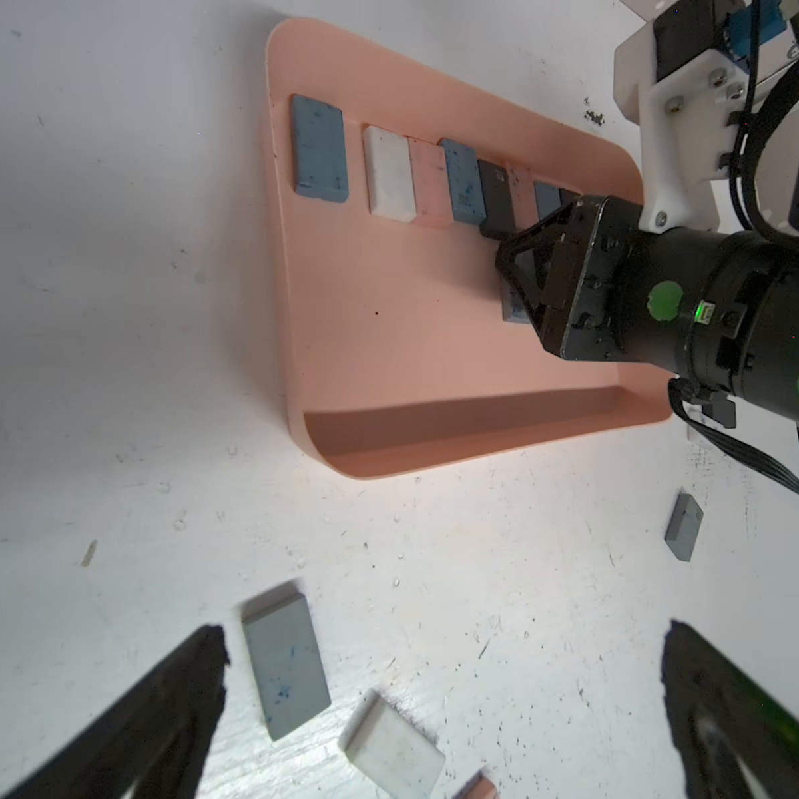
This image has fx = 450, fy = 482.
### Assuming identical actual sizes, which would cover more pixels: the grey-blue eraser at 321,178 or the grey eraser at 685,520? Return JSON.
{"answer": "the grey-blue eraser"}

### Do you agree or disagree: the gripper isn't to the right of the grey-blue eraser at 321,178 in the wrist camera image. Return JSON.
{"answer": "disagree"}

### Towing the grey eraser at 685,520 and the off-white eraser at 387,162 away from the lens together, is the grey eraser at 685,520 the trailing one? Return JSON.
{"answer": "no"}

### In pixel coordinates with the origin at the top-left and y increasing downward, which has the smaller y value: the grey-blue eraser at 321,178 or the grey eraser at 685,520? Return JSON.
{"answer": "the grey-blue eraser"}

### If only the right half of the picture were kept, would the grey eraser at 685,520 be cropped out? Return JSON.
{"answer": "no"}

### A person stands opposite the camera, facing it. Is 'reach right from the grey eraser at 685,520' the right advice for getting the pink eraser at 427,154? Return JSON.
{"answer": "yes"}

